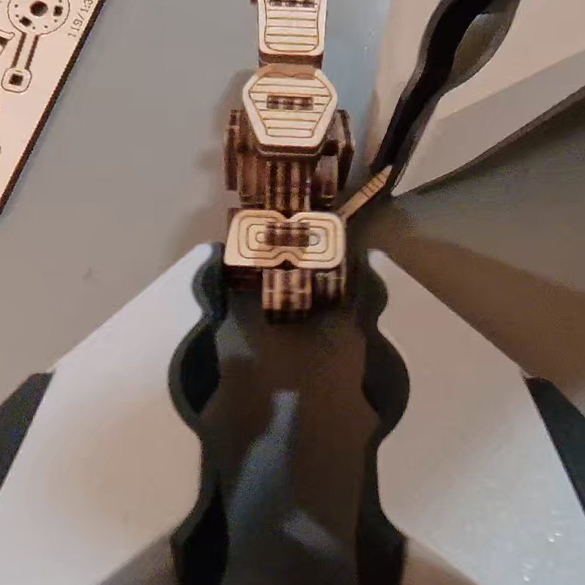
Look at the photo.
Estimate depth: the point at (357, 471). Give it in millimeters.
143 mm
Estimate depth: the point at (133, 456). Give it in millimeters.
80 mm
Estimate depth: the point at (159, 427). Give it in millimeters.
84 mm
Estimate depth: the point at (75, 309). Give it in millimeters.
151 mm
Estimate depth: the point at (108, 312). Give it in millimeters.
151 mm
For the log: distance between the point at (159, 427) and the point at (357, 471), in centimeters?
7.2 cm
